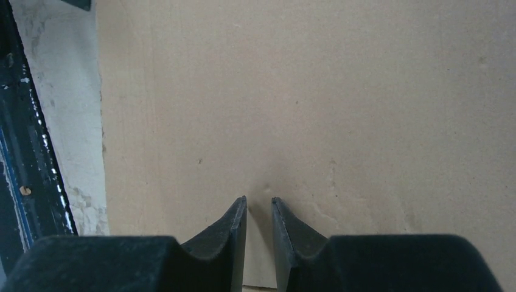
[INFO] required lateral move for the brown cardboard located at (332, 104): right
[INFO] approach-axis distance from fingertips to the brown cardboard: 32 millimetres
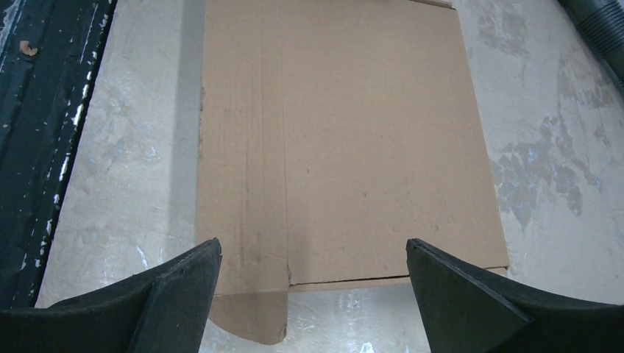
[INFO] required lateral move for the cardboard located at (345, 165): right
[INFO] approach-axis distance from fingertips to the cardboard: 89 millimetres
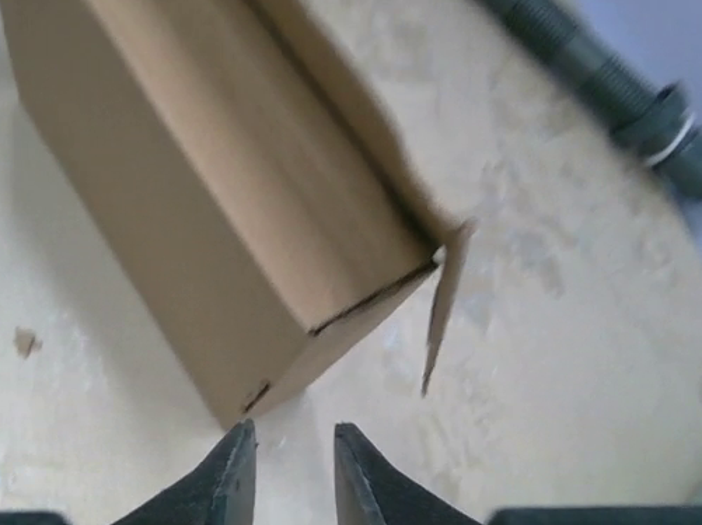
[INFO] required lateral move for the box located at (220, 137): left
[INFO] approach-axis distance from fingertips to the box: 110 millimetres
